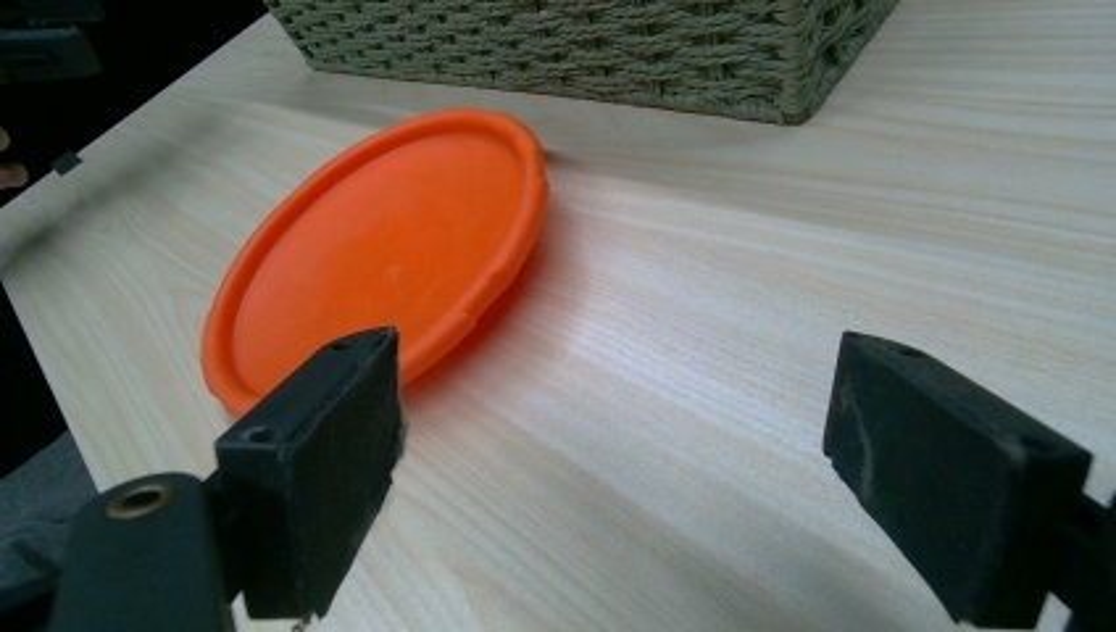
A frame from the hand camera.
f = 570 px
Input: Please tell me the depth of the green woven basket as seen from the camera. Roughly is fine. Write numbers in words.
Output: Nineteen centimetres.
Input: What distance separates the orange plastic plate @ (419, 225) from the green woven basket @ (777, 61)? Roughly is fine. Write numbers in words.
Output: Fifteen centimetres.
